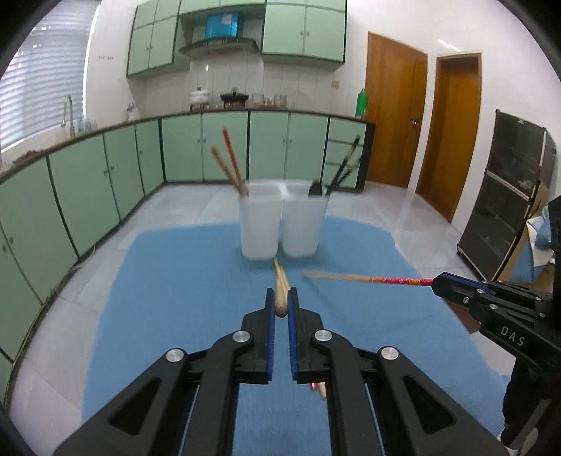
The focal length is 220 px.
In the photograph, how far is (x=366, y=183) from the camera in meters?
2.46

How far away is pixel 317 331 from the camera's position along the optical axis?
0.08 metres

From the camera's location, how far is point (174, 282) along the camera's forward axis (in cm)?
32.1

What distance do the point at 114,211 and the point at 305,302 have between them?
5.213ft

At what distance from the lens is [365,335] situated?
0.868 ft

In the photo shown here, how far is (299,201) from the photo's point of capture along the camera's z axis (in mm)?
328

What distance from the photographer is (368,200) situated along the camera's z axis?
200.8cm

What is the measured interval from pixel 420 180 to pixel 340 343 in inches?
119.25

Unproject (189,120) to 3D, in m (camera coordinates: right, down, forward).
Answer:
(-0.864, -1.131, 1.703)

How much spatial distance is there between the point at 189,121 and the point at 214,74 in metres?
0.76

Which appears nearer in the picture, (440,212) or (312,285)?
(312,285)

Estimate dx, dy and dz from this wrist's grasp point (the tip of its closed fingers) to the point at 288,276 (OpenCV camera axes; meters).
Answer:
(0.014, 0.028, 0.225)

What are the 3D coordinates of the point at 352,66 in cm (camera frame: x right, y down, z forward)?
(82.1, -195.5, 175.5)

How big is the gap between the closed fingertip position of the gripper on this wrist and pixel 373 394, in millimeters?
85

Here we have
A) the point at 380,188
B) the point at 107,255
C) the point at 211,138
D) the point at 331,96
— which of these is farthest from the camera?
the point at 380,188

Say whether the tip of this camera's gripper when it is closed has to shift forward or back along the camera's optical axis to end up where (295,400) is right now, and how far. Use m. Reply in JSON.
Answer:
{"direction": "forward", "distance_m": 0.059}

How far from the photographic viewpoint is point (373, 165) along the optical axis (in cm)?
243.4

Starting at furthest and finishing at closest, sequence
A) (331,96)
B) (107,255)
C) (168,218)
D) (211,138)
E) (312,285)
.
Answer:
1. (331,96)
2. (211,138)
3. (168,218)
4. (107,255)
5. (312,285)

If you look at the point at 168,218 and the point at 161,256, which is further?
the point at 168,218

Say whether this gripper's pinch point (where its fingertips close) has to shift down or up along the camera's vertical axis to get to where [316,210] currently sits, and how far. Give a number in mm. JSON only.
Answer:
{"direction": "up", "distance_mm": 80}

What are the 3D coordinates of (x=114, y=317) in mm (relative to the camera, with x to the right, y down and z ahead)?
(-253, 120, 240)

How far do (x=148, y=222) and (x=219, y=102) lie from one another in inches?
62.96

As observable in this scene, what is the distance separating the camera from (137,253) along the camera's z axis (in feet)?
1.21

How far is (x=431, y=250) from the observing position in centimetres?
134.7

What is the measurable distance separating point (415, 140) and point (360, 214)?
161.6 cm

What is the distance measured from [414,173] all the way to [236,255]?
114.95 inches

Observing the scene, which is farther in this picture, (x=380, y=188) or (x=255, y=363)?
(x=380, y=188)
